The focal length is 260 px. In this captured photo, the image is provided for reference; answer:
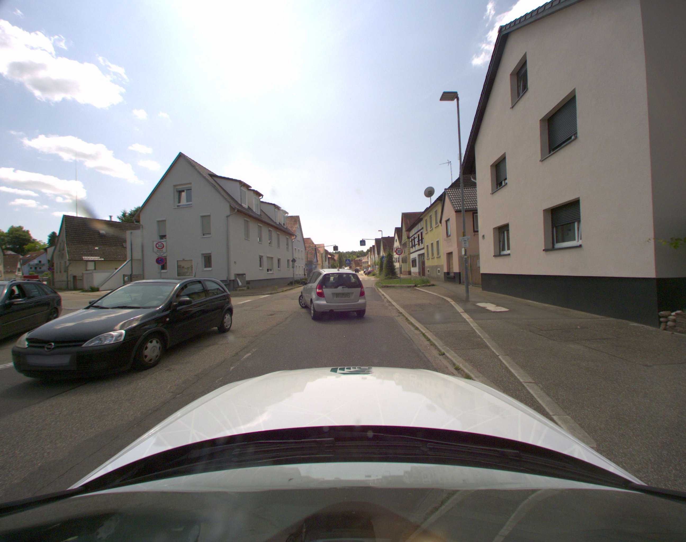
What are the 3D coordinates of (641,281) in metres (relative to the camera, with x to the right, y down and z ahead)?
(5.93, 0.23, 5.18)

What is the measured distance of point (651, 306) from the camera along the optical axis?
5.00m

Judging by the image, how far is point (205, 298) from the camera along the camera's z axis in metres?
5.35

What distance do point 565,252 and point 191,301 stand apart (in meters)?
9.58

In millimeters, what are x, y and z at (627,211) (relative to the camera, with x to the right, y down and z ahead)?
(5897, -1212, 5403)

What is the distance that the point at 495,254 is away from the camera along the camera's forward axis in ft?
37.9

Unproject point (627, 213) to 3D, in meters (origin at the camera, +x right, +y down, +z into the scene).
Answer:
(5.90, -1.17, 5.41)

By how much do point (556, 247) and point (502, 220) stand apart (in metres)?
3.03

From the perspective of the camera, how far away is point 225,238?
2004 centimetres

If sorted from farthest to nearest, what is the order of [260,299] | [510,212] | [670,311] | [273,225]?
[273,225], [260,299], [510,212], [670,311]

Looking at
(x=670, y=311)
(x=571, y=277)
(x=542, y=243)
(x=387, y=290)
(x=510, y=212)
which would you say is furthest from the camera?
(x=387, y=290)

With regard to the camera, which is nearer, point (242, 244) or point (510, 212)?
point (510, 212)

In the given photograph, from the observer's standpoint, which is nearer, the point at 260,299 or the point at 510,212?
the point at 510,212

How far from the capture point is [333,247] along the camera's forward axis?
4513 centimetres

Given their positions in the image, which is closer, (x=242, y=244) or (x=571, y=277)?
(x=571, y=277)

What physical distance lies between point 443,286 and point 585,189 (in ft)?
36.8

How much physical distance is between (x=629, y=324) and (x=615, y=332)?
795 millimetres

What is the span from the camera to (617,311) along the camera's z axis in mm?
5728

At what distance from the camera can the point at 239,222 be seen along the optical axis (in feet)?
70.5

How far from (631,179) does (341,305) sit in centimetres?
717

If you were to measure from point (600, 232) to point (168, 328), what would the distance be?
371 inches

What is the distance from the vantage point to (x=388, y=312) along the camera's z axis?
30.4 feet

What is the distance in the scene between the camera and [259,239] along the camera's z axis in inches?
1015
